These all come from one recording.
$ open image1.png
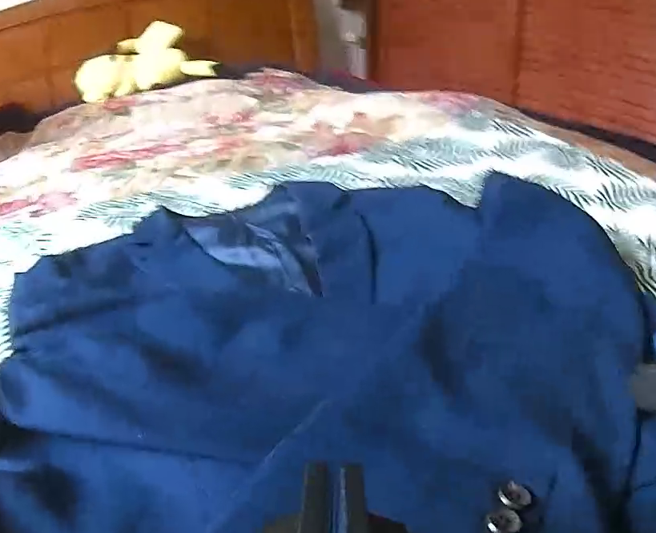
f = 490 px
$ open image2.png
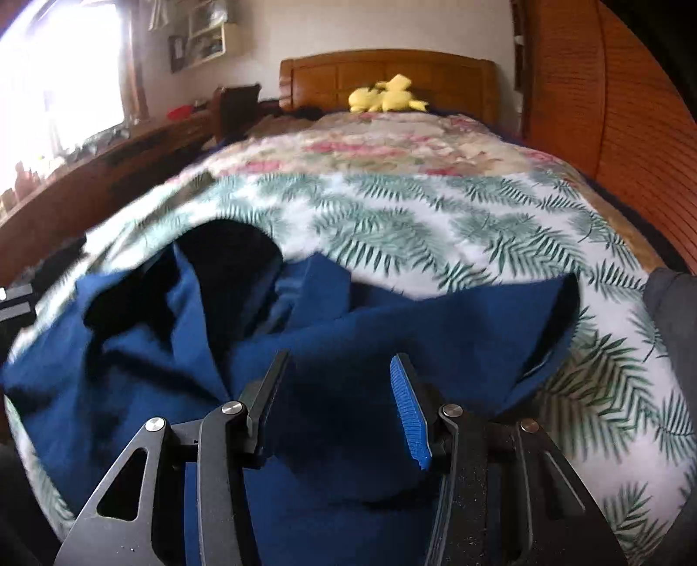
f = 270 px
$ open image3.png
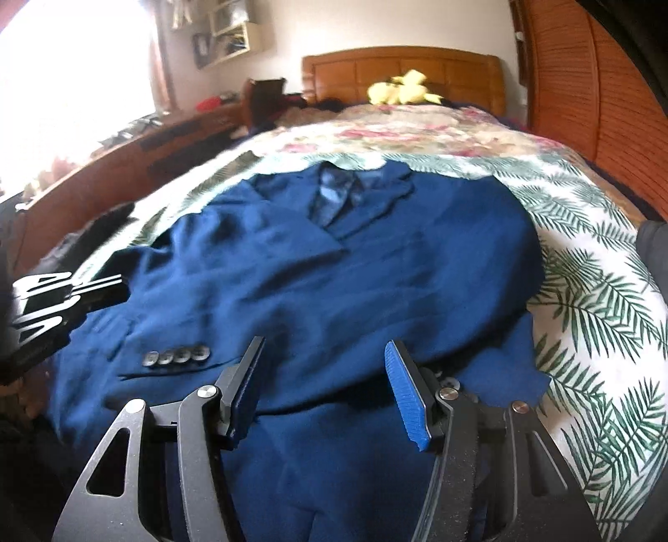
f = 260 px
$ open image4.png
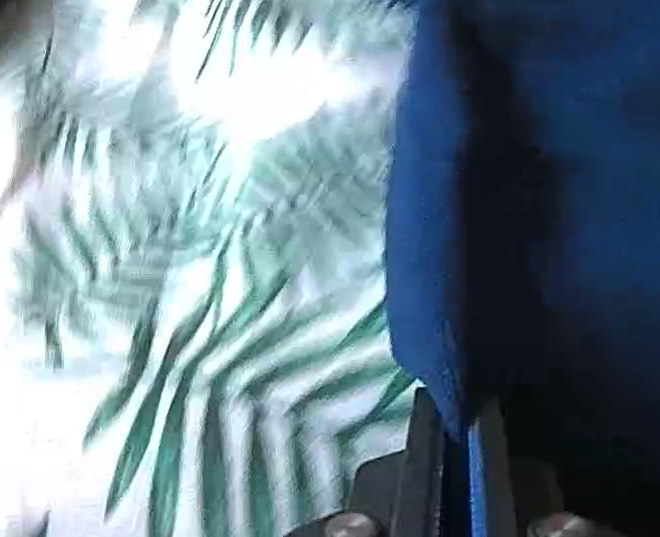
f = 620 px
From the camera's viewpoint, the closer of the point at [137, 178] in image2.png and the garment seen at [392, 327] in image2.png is the garment seen at [392, 327] in image2.png.
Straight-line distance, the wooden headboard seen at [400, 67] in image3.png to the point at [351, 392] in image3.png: 189 cm.
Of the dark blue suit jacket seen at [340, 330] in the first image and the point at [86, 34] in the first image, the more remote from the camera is the point at [86, 34] in the first image.
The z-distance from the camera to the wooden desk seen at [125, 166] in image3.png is 88 cm.
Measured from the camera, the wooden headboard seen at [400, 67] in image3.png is 123 cm away.
